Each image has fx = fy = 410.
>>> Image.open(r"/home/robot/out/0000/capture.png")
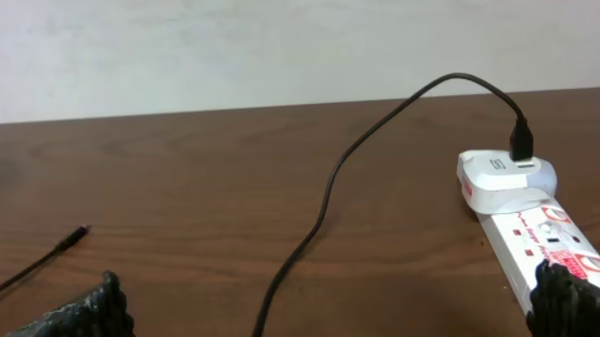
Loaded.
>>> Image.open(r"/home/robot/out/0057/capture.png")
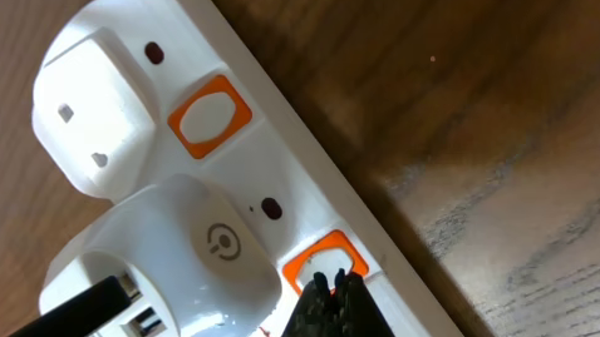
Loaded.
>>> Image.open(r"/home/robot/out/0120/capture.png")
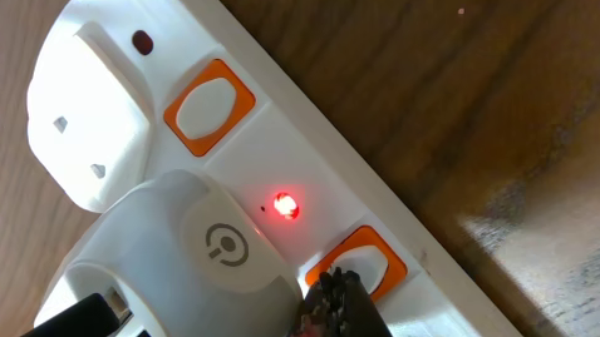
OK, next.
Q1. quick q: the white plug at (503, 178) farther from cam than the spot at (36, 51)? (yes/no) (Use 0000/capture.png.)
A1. No.

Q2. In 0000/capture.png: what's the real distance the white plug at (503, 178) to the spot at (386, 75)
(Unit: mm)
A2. 299

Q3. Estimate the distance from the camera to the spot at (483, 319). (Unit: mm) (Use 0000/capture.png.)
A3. 271

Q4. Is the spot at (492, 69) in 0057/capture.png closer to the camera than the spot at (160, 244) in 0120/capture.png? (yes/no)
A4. No.

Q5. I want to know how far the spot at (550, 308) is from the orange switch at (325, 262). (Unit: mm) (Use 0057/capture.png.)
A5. 66

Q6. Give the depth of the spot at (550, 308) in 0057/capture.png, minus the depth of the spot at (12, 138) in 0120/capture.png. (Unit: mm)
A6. -75

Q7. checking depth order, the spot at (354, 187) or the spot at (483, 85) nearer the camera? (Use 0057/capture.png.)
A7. spot at (483, 85)

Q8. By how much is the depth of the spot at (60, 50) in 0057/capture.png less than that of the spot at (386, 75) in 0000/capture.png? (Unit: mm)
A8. 445

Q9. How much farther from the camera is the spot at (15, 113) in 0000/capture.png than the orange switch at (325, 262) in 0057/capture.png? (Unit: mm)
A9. 551

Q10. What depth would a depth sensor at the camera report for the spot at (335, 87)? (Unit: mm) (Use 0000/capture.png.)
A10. 588

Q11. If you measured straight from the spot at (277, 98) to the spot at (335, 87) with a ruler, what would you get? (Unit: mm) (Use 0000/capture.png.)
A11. 87

